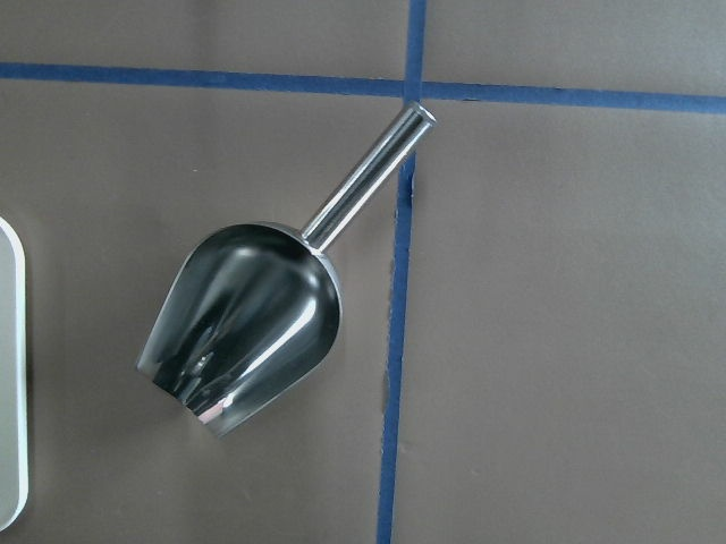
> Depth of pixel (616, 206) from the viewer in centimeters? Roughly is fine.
32 centimetres
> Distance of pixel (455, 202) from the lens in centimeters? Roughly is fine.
33 centimetres
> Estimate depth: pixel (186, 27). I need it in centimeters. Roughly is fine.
32 centimetres
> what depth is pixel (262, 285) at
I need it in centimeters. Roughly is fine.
31 centimetres
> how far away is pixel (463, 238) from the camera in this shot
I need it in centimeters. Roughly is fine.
33 centimetres
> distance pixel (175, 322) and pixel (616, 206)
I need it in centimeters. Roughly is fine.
28 centimetres
